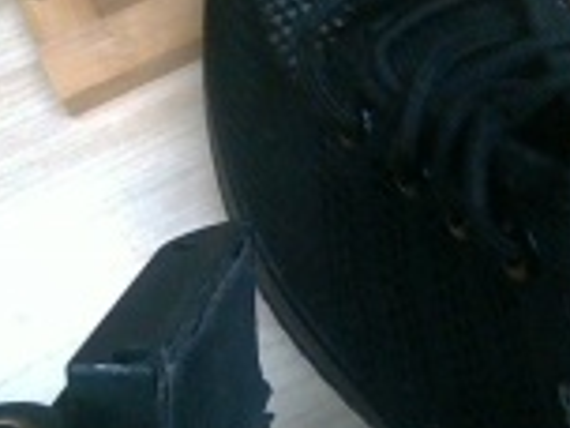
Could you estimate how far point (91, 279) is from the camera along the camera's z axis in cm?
23.4

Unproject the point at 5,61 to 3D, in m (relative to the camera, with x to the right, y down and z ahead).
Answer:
(-0.084, -0.046, 0.266)

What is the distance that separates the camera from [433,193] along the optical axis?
0.16m

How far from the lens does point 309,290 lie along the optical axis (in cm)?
18.9

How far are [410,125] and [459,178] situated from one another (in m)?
0.01

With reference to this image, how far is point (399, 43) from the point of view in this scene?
172mm

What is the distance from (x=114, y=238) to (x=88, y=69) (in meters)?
0.05

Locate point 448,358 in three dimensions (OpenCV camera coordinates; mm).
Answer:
(33, 29, 160)

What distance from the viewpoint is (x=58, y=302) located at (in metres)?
0.23

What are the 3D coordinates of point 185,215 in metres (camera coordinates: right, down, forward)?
(-0.027, 0.001, 0.238)

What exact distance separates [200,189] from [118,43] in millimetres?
51

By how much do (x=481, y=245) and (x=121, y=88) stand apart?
142mm

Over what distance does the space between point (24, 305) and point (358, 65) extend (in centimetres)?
12.0

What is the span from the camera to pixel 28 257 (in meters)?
0.24

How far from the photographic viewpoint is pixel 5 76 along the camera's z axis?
26.4 centimetres

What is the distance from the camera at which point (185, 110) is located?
25.0 centimetres

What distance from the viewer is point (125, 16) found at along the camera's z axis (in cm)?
25.4
